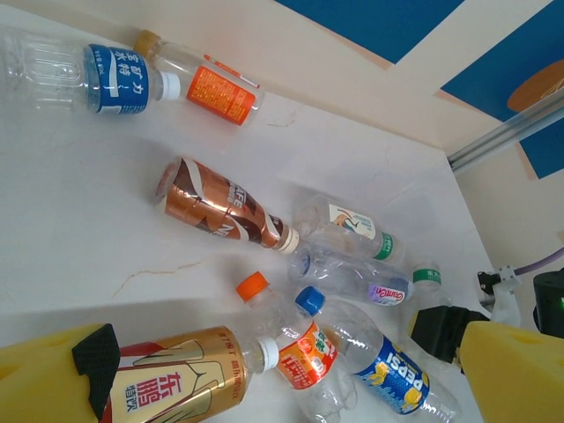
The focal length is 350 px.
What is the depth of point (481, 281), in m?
0.424
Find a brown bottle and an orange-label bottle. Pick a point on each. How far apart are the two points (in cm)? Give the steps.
Brown bottle: pixel (196, 196), depth ~ 32.2 cm
Orange-label bottle: pixel (306, 360), depth ~ 31.3 cm
Offset across the image ~ 18.0 cm
Depth offset = 32.2 - 31.3 = 0.9 cm
Total distance = sqrt(offset across the image**2 + depth offset**2) = sqrt(18.0**2 + 0.9**2) = 18.0 cm
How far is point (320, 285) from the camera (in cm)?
39.8
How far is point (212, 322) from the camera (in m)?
0.337
